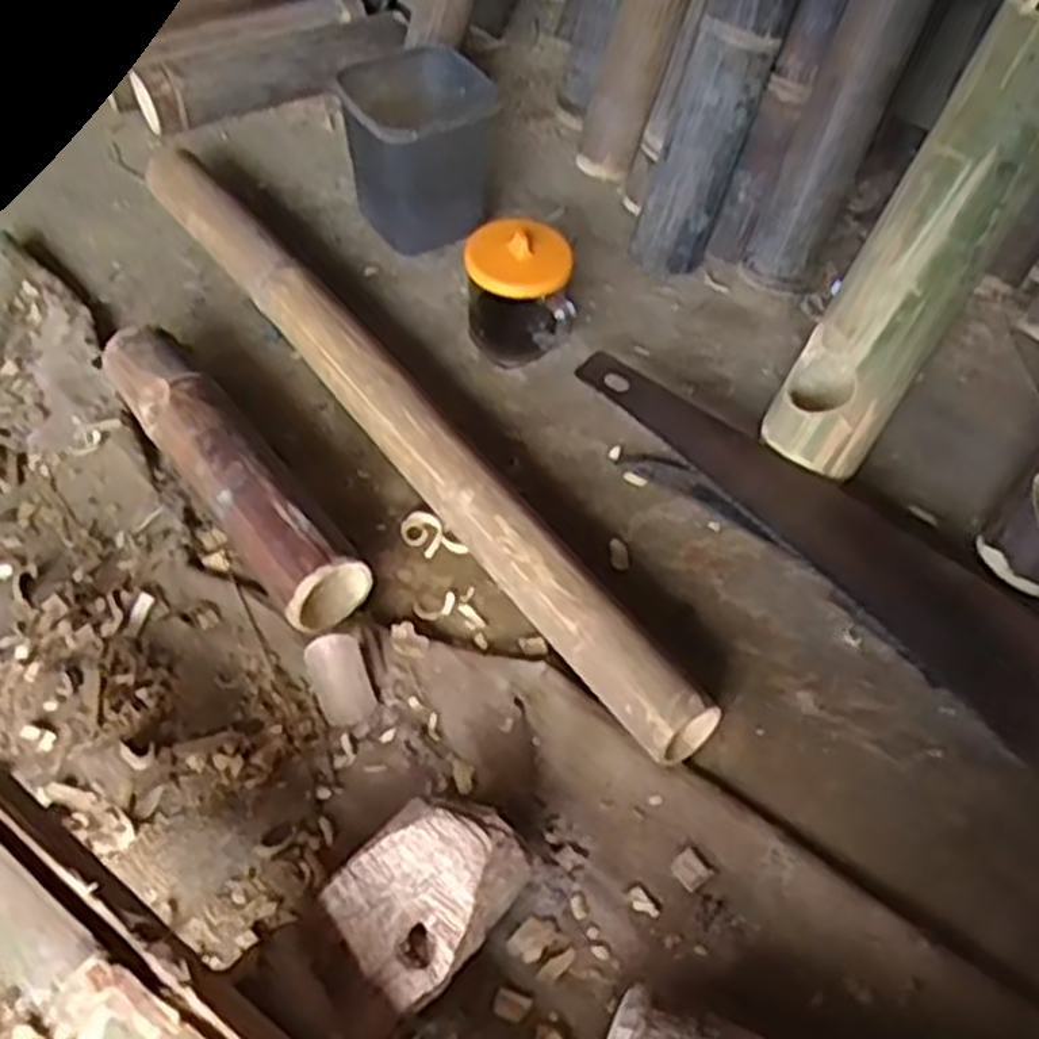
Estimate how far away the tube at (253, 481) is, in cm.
68.4
